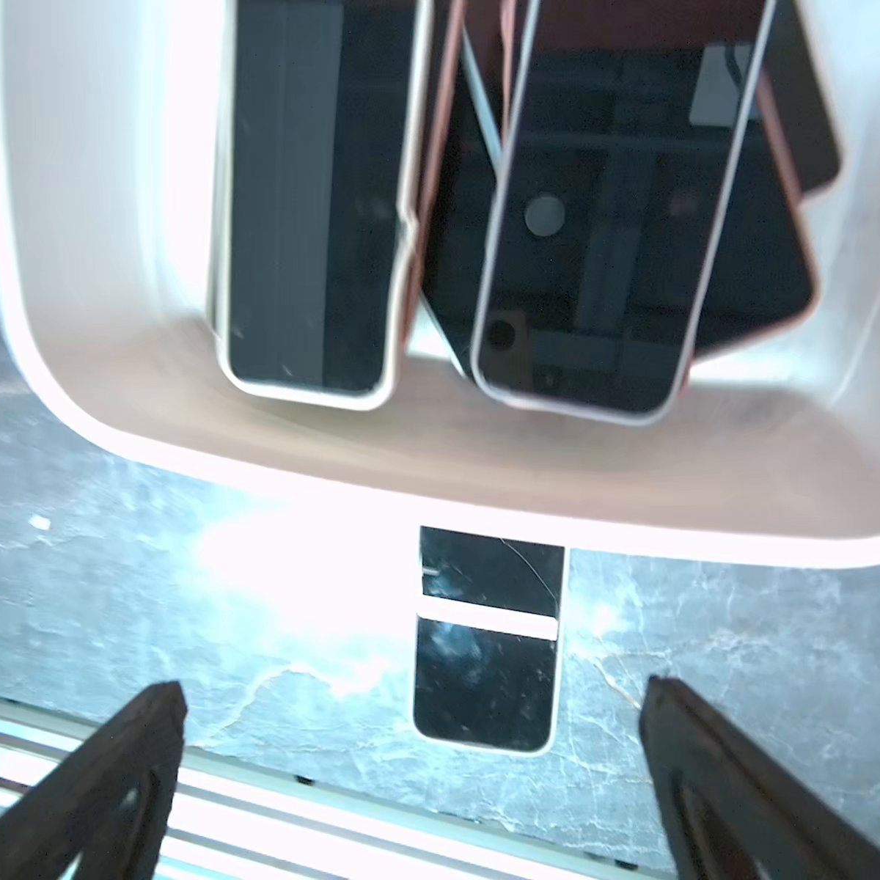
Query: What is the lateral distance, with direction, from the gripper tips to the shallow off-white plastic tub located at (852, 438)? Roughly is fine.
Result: right by 17cm
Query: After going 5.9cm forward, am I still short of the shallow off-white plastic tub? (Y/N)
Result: Y
